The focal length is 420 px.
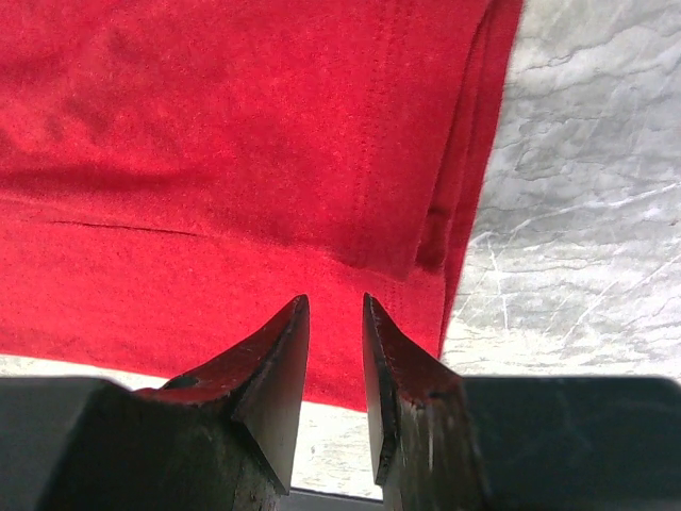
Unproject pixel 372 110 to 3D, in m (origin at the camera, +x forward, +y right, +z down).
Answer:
(0.134, 0.008, -0.046)

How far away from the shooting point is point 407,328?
0.626 ft

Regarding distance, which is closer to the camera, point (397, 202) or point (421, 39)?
point (421, 39)

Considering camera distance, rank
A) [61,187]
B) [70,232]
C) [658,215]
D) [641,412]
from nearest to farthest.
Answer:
1. [641,412]
2. [658,215]
3. [61,187]
4. [70,232]

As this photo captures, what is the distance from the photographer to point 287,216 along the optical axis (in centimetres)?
16.0

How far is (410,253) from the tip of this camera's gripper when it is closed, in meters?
0.035

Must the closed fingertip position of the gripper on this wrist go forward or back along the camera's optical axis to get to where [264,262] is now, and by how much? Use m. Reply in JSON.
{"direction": "forward", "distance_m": 0.035}

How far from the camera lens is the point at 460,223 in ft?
0.517

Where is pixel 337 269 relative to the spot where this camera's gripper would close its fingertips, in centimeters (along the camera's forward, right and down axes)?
(3.0, 0.0, -1.1)

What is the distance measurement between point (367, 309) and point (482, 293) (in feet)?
0.234

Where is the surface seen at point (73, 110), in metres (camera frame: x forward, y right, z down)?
(0.145, -0.096, -0.050)

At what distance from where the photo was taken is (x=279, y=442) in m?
0.095

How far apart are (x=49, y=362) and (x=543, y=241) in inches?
11.64

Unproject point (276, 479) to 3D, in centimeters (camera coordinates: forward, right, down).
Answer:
(9.1, -1.6, 4.9)

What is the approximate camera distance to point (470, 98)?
12.6cm

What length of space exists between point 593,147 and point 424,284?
0.076 metres

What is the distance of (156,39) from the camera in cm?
12.6

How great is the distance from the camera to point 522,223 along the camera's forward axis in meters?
0.155

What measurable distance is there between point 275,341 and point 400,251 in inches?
2.91

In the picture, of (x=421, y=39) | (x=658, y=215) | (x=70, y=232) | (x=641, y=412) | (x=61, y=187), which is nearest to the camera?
(x=641, y=412)

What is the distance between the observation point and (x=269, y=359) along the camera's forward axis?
8.9 cm

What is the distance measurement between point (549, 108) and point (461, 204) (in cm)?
4.2

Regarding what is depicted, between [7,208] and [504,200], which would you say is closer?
[504,200]

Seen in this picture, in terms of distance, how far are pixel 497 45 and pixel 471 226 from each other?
0.207ft

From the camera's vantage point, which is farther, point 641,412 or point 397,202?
point 397,202

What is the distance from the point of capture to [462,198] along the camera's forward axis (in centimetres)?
15.1

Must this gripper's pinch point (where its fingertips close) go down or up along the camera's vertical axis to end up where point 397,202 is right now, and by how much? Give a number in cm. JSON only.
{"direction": "up", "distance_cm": 3.7}
